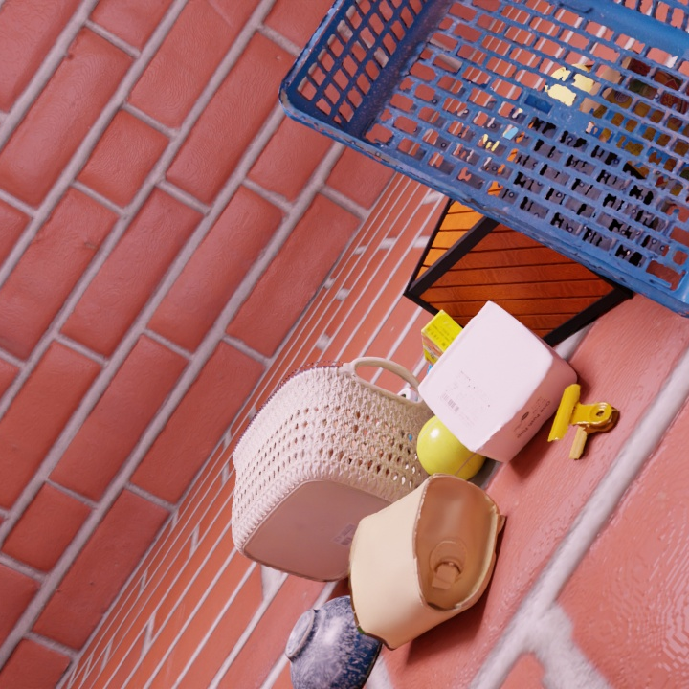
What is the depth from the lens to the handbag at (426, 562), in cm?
70.8
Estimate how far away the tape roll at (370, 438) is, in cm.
107.5
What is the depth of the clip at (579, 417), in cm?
65.9
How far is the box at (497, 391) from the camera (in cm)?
76.5
